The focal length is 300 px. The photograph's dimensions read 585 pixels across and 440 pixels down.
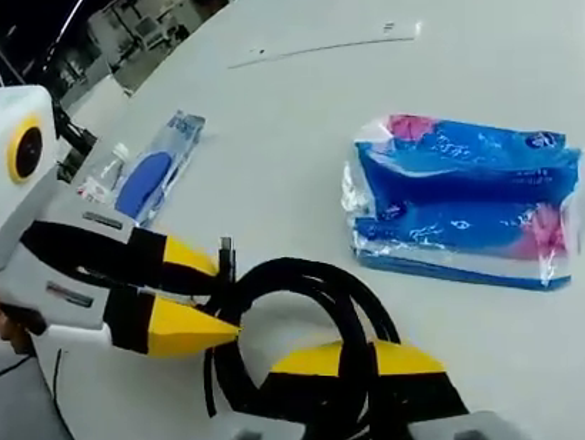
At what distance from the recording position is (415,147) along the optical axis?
16.3 cm

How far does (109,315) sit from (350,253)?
138 millimetres

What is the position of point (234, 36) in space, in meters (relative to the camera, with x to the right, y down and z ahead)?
(-0.138, -0.377, 0.541)

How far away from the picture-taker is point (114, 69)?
431.5 centimetres

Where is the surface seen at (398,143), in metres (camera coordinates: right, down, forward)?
(0.065, -0.047, 0.173)

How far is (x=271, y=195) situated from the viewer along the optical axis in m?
0.23

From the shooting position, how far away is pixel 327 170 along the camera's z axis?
0.725 feet

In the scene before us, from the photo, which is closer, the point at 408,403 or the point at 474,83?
the point at 408,403

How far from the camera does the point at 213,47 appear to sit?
0.56m

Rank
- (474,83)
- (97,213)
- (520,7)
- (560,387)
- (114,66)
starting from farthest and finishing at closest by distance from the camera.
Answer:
(114,66) > (520,7) > (474,83) > (97,213) > (560,387)

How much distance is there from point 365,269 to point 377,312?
4.1 centimetres

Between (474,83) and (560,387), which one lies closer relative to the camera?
(560,387)

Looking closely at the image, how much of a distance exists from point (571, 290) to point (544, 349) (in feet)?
0.12

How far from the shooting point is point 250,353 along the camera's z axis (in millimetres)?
176

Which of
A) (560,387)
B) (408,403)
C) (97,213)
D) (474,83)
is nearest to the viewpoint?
(408,403)

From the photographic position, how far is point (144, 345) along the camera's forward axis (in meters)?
0.11

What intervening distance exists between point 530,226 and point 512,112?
107mm

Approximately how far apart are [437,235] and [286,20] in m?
0.49

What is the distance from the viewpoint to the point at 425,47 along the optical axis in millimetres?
251

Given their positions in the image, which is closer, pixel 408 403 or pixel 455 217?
pixel 408 403

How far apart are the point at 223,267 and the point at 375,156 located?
0.351 ft

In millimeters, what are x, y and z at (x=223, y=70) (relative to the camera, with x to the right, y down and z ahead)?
(-122, -238, 440)

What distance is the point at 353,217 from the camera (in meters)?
0.17
